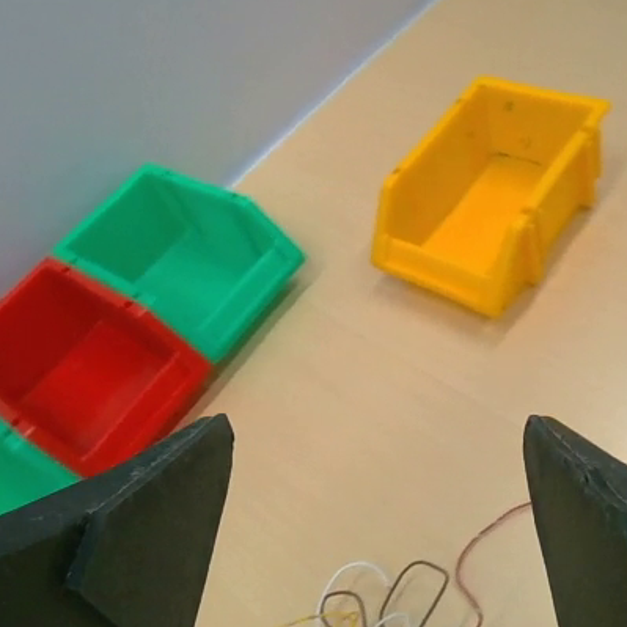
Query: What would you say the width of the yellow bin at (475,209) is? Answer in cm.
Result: 13.2 centimeters
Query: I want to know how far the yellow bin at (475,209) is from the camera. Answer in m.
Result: 0.528 meters
